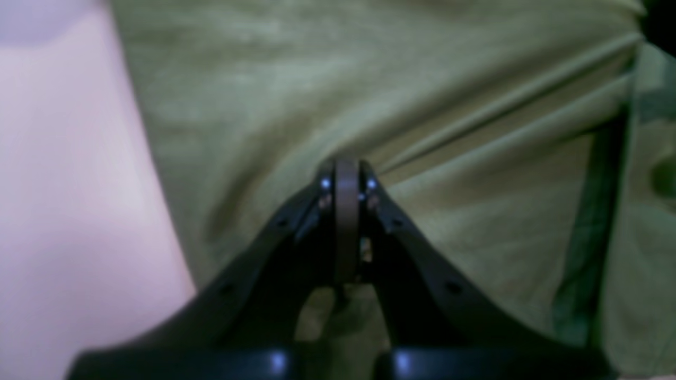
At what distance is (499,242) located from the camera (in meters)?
0.13

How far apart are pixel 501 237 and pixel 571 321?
49 millimetres

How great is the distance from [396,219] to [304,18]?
116 mm

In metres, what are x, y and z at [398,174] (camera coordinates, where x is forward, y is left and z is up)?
(0.131, -0.028, 0.007)

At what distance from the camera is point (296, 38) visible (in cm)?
14.4

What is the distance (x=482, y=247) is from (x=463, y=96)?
0.237ft

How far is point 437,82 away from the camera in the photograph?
140 millimetres

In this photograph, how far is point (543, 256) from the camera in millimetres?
128

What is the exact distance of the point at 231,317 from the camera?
5.5 centimetres

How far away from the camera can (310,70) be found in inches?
5.51

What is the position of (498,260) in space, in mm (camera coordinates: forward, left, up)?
(127, -72, -32)

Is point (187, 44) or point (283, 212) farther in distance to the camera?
point (187, 44)

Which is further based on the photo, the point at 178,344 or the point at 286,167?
the point at 286,167

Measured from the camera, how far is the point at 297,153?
0.13 meters

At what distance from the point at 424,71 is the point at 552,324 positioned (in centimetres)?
13.2

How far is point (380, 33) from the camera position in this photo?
5.96 inches

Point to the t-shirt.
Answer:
[316,79]

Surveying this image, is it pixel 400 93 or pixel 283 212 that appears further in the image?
pixel 400 93
